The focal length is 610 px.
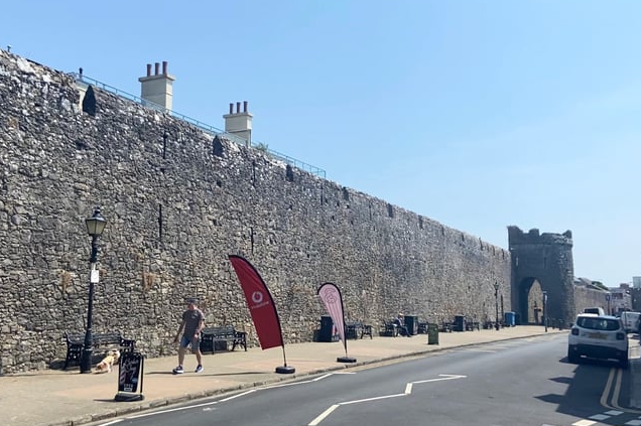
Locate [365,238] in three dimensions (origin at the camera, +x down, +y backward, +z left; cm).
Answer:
(127, -3080, -225)

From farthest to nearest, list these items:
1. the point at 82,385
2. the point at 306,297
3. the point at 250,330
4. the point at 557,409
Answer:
1. the point at 306,297
2. the point at 250,330
3. the point at 82,385
4. the point at 557,409

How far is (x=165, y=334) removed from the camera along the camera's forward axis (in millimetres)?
17292

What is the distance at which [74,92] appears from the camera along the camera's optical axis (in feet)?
49.7

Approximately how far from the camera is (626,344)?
649 inches

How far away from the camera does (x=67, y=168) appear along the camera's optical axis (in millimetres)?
14733

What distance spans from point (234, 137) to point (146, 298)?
26.3 ft

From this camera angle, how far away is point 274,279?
23.0 metres

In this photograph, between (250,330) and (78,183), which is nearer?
(78,183)

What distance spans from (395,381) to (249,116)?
18146 millimetres

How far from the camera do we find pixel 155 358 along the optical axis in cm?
1689

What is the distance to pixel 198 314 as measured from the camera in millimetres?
13503

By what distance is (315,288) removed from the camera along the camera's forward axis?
84.6ft

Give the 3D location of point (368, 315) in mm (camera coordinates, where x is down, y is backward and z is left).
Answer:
(5037, -30019, -2345)

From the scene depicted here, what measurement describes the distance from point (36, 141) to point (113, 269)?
3.79 m

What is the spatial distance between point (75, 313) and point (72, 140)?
4202 millimetres

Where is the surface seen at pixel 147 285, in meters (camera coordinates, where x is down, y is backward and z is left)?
(2.00, -16.88, 4.78)

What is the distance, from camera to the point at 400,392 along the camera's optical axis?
11186 millimetres

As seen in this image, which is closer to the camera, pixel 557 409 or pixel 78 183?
pixel 557 409

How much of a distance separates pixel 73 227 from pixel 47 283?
1508mm

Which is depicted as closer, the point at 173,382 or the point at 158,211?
the point at 173,382

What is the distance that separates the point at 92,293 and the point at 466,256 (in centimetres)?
3501

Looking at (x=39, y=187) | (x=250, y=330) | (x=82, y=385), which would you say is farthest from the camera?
(x=250, y=330)
